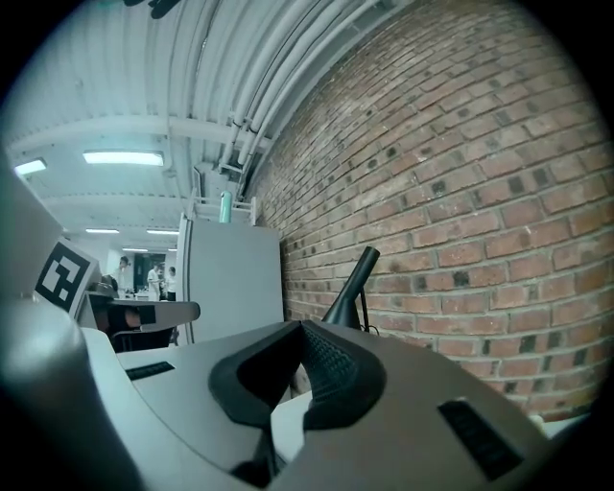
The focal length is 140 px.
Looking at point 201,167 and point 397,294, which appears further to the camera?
point 201,167

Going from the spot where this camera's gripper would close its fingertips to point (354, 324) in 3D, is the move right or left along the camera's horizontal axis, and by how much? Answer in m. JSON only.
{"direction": "right", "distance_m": 0.133}

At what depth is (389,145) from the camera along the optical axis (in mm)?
388

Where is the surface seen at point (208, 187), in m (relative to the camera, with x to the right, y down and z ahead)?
(-1.453, -0.927, 1.851)

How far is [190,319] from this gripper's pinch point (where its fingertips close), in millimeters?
142

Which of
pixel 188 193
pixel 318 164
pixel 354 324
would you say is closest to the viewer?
pixel 354 324

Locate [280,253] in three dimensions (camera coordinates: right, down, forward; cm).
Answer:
(-17.2, 3.3, 100.0)

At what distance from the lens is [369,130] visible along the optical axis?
0.443 meters

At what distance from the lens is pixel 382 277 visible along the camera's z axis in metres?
0.417

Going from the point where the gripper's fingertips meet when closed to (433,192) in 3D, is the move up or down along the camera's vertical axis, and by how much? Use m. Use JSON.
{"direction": "up", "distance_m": 0.203}

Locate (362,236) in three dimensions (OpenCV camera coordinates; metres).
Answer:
(0.198, -0.044, 0.485)

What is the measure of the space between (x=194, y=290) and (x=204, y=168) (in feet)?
6.031

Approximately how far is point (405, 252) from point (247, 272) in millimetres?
694

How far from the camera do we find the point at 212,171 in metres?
1.606

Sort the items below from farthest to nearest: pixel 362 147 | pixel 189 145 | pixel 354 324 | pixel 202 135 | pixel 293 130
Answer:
1. pixel 189 145
2. pixel 202 135
3. pixel 293 130
4. pixel 362 147
5. pixel 354 324

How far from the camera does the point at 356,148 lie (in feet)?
1.636

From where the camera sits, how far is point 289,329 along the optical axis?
0.094m

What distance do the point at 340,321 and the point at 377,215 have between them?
0.344 m

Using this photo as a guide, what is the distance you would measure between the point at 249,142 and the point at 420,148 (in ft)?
4.710

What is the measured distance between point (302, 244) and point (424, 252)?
0.572 meters

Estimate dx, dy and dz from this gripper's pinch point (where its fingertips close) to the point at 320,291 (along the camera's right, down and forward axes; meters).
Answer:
(0.078, 0.140, 0.538)

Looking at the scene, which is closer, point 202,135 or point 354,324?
point 354,324

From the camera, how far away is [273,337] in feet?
0.267

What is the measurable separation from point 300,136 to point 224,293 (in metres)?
1.086

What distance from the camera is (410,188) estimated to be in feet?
1.143

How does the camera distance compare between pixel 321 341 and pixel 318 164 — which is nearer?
pixel 321 341

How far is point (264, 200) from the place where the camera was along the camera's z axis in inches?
53.26
